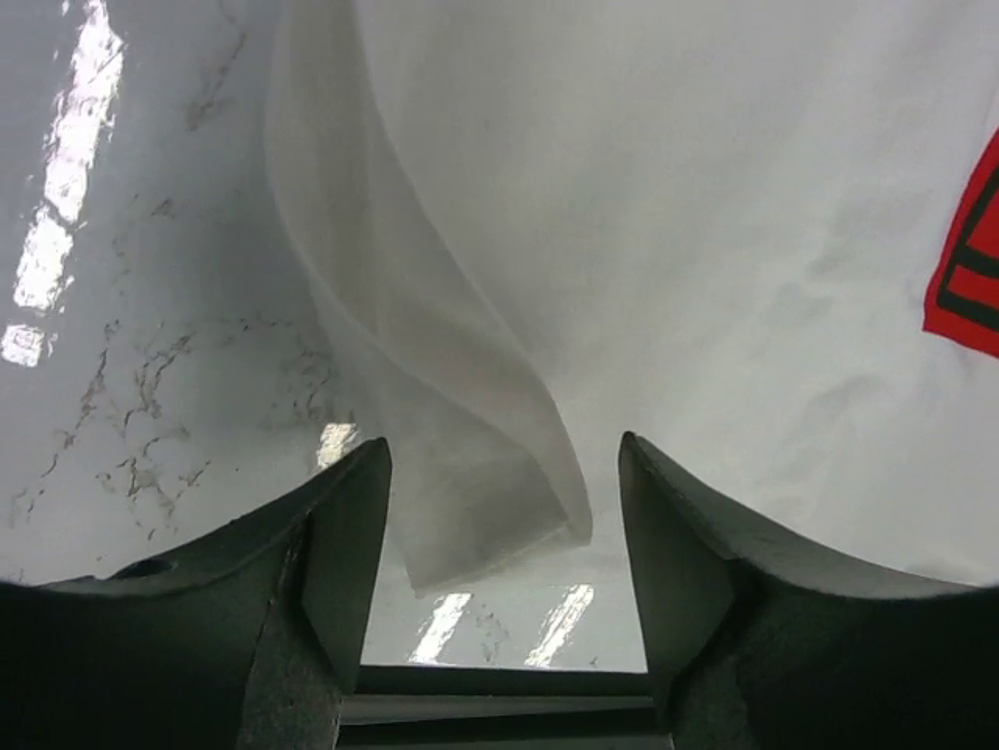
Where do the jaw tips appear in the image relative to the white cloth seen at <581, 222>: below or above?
The jaw tips appear below the white cloth seen at <581, 222> in the image.
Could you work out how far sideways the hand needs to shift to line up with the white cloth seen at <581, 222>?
2.1 cm right, roughly.
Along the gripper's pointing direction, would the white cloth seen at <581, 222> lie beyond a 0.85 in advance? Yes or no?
yes
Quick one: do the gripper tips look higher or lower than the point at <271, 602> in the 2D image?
The gripper tips are higher in the 2D image.
